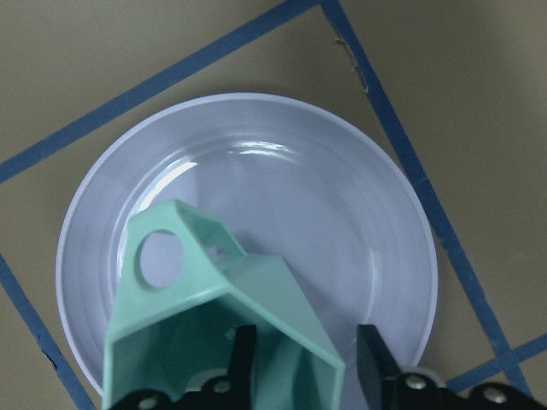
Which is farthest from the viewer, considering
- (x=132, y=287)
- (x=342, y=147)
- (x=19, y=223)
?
(x=19, y=223)

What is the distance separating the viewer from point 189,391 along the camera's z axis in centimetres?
11.3

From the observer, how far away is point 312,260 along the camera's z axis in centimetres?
22.7

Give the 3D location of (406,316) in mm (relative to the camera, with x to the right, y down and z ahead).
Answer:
(72, 60, 218)

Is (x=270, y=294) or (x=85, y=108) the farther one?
(x=85, y=108)

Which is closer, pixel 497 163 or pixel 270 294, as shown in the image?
pixel 270 294

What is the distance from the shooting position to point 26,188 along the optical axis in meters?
0.229

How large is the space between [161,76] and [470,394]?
20.4 centimetres

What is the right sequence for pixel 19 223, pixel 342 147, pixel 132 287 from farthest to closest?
pixel 19 223
pixel 342 147
pixel 132 287

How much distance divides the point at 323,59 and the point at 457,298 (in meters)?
0.158

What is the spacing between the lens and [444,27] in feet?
0.704

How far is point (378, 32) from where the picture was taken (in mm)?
216

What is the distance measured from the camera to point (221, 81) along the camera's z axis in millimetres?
220

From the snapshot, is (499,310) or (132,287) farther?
(499,310)

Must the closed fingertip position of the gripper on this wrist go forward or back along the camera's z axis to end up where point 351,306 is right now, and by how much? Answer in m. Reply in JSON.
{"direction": "forward", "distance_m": 0.068}

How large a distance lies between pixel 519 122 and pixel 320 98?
0.366 feet

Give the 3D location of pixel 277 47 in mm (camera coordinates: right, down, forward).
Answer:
(1, -87, 217)

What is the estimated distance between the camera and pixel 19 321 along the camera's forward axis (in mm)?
239

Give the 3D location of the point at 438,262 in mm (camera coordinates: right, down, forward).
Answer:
(94, 33, 230)

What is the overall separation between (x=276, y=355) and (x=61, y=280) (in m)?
0.120

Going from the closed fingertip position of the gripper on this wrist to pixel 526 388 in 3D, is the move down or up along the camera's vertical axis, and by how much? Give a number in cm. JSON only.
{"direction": "down", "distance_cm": 5.3}

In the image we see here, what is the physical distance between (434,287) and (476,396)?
10.8cm

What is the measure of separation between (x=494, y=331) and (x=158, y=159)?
0.716 ft

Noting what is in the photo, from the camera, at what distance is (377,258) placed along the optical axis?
223 millimetres

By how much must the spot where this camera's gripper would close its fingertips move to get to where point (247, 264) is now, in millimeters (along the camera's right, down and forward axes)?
(-25, -31, 21)

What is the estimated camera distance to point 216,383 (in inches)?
4.41

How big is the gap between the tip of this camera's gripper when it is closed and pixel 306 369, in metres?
0.008
